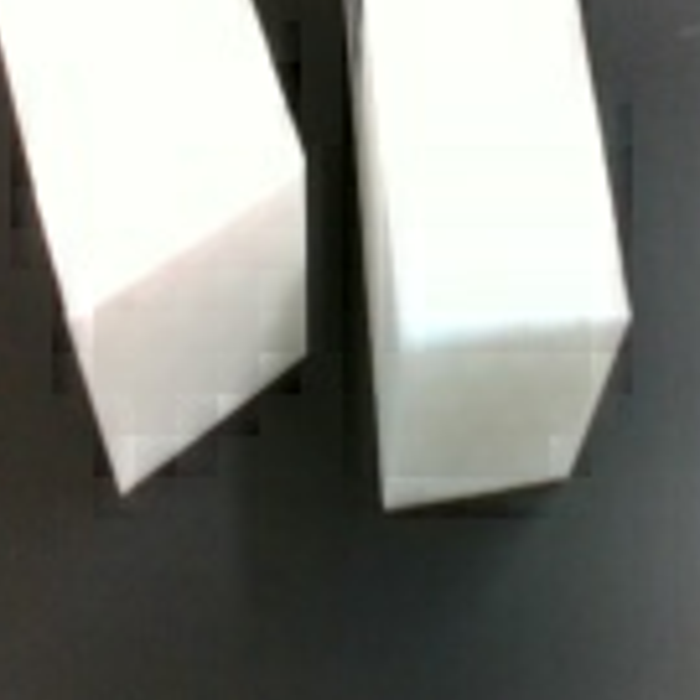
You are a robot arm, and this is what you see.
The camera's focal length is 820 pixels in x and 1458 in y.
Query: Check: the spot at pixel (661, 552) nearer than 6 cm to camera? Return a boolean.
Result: False
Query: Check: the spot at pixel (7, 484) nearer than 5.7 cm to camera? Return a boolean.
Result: False
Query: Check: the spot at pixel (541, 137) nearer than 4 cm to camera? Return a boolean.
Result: False
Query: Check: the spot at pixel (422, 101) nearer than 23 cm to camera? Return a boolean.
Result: True
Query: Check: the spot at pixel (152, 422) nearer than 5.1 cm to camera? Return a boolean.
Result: False
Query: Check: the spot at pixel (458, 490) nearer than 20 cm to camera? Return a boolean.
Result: True
